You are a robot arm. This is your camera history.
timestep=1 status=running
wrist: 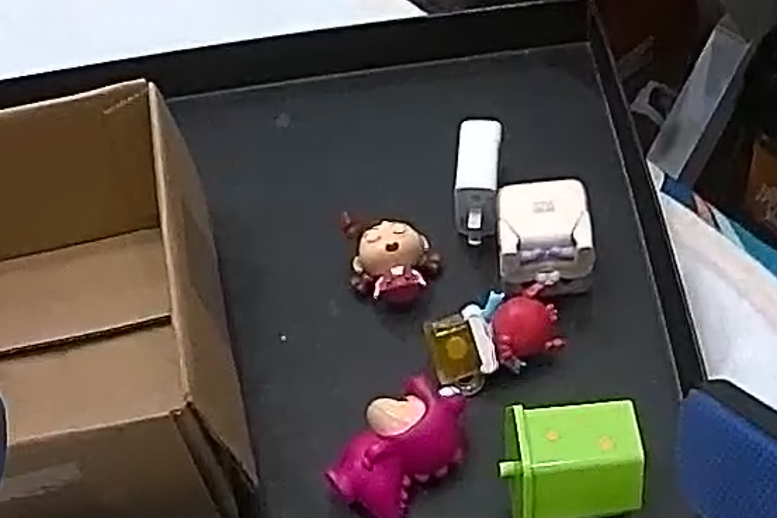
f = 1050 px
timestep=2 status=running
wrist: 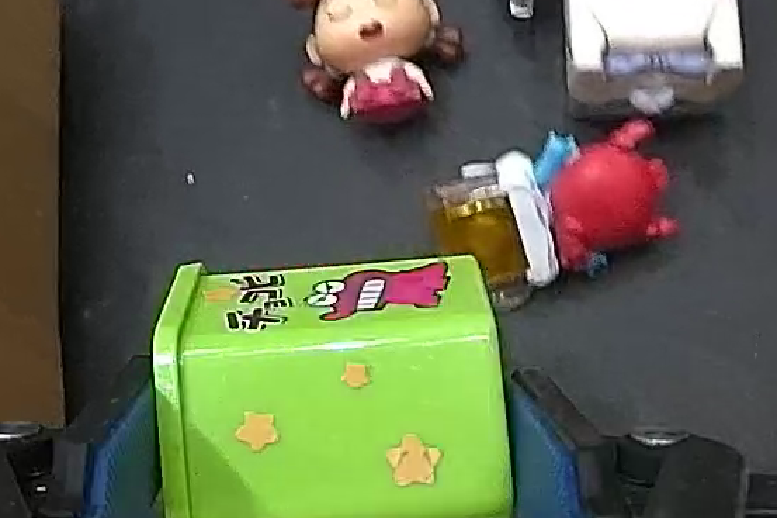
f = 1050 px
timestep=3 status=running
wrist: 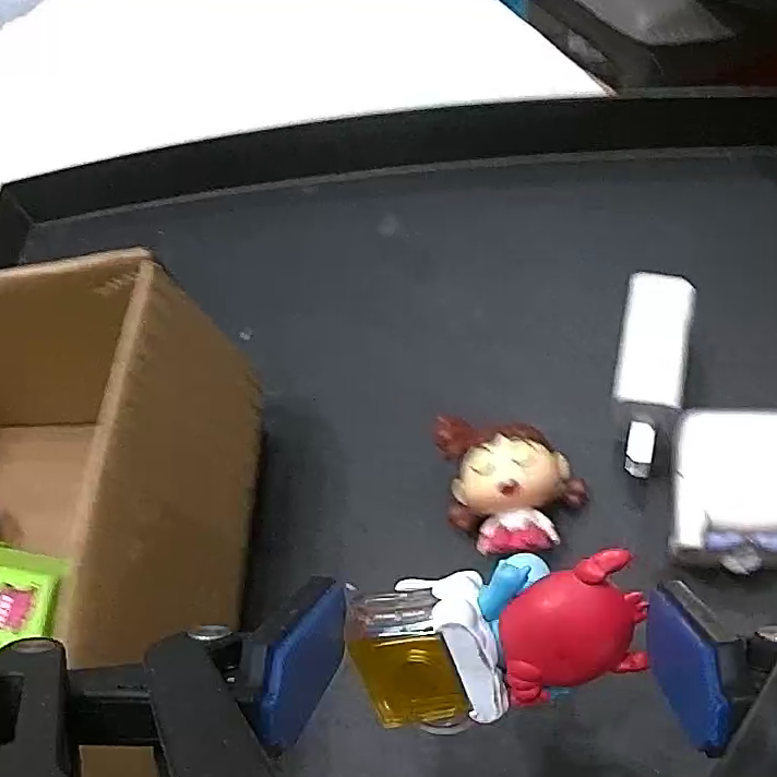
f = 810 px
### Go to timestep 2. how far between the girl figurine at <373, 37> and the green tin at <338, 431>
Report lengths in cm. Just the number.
15.0

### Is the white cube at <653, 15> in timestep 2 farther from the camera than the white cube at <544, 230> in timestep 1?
No

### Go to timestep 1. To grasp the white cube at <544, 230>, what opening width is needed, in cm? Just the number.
4.2

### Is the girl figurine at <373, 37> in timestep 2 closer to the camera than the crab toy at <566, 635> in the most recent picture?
No

